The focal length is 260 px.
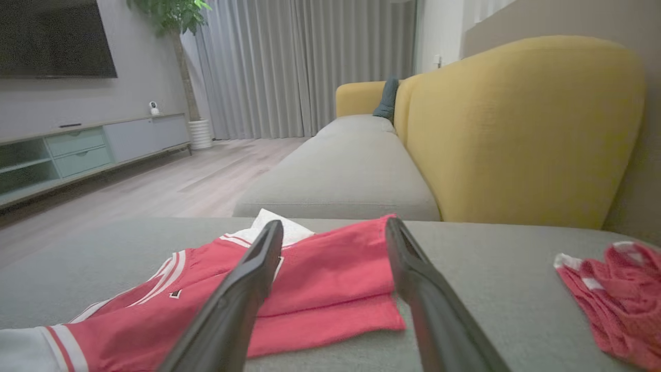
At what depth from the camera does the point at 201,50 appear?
3585mm

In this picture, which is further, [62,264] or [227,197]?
[227,197]

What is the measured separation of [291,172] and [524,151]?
604 millimetres

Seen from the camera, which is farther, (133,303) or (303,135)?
(303,135)

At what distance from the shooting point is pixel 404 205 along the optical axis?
2.063 ft

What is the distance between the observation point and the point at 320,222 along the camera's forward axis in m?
0.464

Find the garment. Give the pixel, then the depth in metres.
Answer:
(319, 289), 0.269 metres

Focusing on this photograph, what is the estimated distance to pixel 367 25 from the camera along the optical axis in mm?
3232

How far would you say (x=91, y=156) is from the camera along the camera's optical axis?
192.0cm

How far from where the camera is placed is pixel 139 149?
2333mm

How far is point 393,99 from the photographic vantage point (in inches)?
87.35

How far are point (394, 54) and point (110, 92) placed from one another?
322.2cm

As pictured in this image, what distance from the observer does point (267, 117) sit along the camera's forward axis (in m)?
3.854

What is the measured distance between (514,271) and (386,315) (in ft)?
0.598

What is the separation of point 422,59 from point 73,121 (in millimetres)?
3345

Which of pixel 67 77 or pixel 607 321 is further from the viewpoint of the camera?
pixel 67 77

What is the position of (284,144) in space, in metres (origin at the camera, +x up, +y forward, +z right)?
(0.830, 3.394, -0.624)

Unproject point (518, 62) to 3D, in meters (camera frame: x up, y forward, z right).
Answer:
(0.257, 0.439, 0.333)
